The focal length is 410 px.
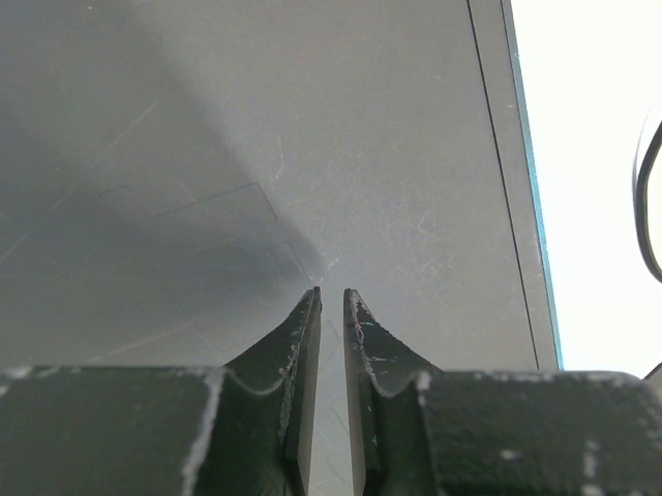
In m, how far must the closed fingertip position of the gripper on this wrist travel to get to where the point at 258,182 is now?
0.051

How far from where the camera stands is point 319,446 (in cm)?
20.8

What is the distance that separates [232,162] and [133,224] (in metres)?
0.040

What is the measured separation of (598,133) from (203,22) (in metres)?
0.210

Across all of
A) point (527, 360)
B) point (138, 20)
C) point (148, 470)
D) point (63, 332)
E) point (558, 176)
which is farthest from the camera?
point (527, 360)

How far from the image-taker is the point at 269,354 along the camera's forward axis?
87mm

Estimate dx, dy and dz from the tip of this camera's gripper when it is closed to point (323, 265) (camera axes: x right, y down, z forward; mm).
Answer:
(-3, -12, 24)

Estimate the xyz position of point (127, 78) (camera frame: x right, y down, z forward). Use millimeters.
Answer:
(-64, -53, 123)

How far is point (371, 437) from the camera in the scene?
0.178ft

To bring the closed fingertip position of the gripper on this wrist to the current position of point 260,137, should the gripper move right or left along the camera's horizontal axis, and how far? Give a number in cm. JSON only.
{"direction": "left", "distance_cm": 2.5}

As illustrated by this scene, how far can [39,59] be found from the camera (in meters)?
0.113

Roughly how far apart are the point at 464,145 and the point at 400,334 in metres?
0.096

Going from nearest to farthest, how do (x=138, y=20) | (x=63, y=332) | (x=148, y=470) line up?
(x=148, y=470)
(x=138, y=20)
(x=63, y=332)

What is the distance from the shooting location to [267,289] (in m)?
0.167

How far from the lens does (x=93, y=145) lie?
126mm

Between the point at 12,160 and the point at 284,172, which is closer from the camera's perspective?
the point at 12,160

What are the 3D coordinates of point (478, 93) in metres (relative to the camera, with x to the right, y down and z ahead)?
(0.062, -0.068, 0.172)

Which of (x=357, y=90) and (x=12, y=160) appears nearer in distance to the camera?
(x=12, y=160)

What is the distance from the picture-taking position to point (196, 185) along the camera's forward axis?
0.143m

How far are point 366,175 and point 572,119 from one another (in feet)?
0.390

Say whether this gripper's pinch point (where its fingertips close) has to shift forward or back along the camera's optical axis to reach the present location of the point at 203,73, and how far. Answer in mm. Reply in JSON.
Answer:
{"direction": "back", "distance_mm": 18}

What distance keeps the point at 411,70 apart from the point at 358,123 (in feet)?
0.096

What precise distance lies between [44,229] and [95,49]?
59 millimetres

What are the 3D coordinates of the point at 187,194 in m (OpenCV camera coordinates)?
(-0.052, -0.020, 0.143)

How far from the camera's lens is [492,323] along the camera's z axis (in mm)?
228

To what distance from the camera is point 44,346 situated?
140mm

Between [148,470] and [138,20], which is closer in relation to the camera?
[148,470]
